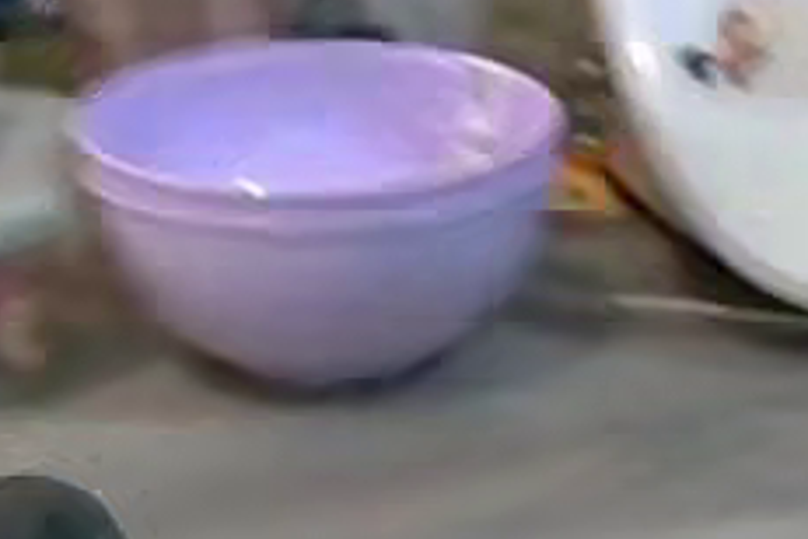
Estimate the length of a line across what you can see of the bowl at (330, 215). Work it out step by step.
Physical size: about 12.3 cm
Endpoints: (103, 215), (543, 215)
Apparent size = 543 - 103 = 440 px
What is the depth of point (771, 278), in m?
0.427
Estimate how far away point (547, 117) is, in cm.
42.4
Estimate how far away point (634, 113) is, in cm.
43.9
